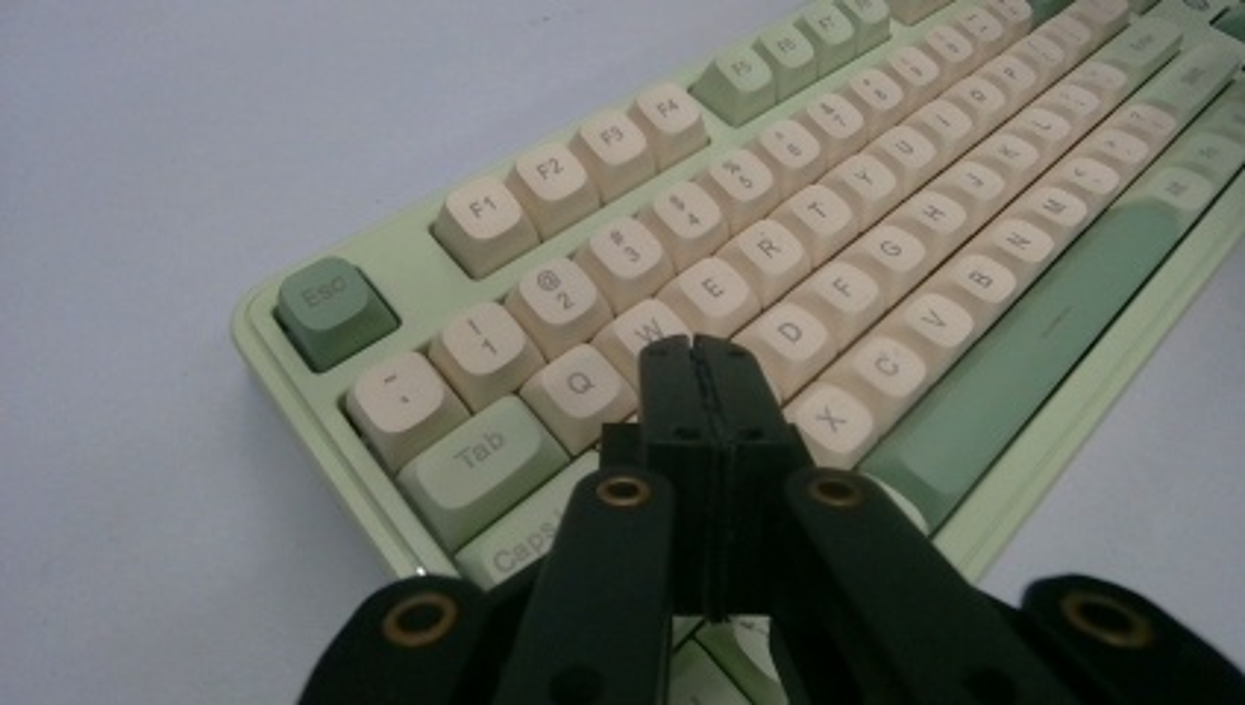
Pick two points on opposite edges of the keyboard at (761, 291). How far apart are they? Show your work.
Real size ≈ 23.1 cm
Endpoints: (244, 301), (1201, 283)
Size in the image = √((1201 − 244)² + (301 − 283)²) = 957 px
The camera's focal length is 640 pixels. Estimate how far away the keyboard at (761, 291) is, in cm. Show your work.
Depth = focal length × real size ÷ size in the image = 640 × 23.1 ÷ 957 = 15.4 cm
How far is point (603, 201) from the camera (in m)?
0.16
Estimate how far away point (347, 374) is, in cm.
12.7
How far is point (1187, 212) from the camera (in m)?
0.17
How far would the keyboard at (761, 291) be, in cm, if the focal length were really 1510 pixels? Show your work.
Depth = focal length × real size ÷ size in the image = 1510 × 23.1 ÷ 957 = 36.4 cm
